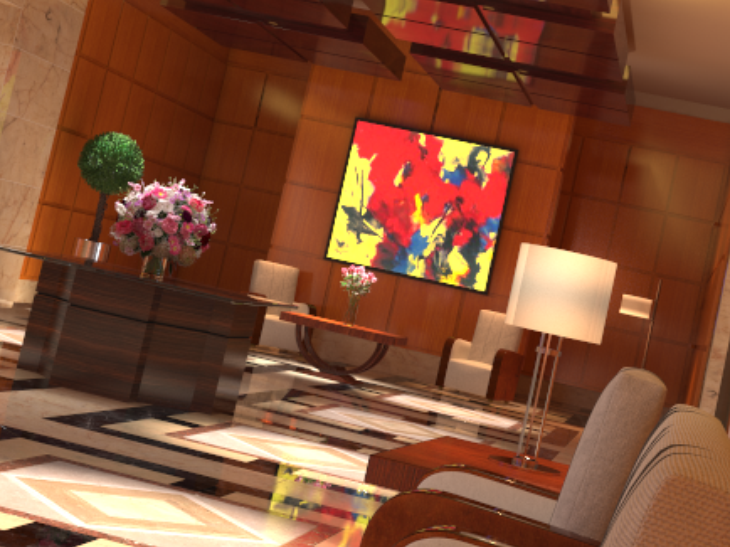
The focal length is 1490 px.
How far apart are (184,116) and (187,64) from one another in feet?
2.34

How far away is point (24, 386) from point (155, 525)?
3515mm

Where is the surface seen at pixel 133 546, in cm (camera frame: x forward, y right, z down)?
(514, -77, 90)

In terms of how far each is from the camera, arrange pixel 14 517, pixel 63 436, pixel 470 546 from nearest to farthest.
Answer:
pixel 470 546 → pixel 14 517 → pixel 63 436

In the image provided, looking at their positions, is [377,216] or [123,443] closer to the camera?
[123,443]

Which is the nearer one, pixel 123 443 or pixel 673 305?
pixel 123 443

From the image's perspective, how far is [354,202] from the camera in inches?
696

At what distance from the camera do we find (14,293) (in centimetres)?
1488

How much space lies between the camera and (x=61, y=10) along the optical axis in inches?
566

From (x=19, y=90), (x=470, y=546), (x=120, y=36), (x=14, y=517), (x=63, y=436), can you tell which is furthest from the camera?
(x=120, y=36)

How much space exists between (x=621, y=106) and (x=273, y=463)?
8194 millimetres

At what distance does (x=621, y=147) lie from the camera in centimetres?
1930

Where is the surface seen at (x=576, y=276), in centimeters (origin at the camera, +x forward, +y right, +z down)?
(492, 70, 1)

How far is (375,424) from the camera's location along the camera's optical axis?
11.1 meters

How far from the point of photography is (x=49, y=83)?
14.5 meters

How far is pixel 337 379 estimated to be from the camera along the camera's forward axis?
1463 cm

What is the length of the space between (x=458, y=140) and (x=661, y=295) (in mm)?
3688

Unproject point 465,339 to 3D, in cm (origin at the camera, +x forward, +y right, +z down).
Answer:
(1740, 117, 75)

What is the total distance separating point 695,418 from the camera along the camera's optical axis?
93.3 inches

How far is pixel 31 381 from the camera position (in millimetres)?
9177

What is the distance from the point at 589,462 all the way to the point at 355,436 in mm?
6566

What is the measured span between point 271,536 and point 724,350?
7189mm
